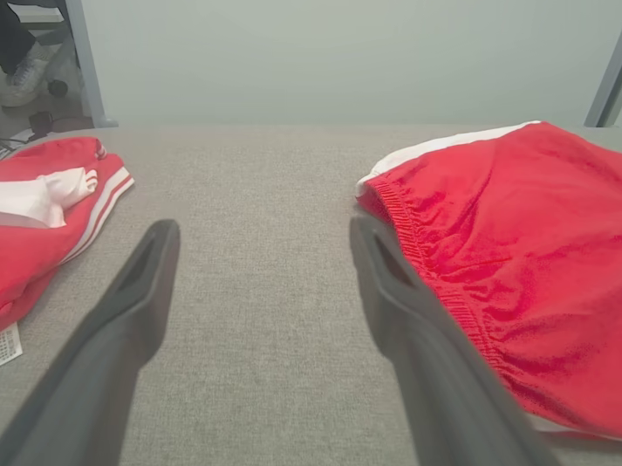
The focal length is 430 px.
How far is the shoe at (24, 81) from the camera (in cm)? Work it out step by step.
True size ~ 28.2 cm
Edges: (13, 107), (41, 47)
Size in pixels = sqrt((41 - 13)**2 + (107 - 47)**2) = 66 px
Depth = focal length * true size / size in pixels = 430 * 28.2 / 66 = 183.7 cm
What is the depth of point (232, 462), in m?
0.21
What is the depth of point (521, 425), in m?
0.06
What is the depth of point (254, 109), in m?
0.85
